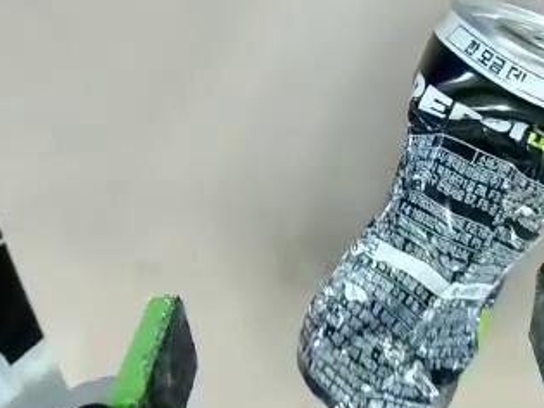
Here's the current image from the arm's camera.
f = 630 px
**Question:** Which of point (460, 348) or point (175, 47) is the shorter distance from the camera?
**Answer:** point (460, 348)

**Question:** I'm checking: point (258, 109) further than 6 in from the camera? True or false?
**Answer:** True.

**Question:** point (493, 184) further from lens than point (128, 327)
True or false?
**Answer:** False.

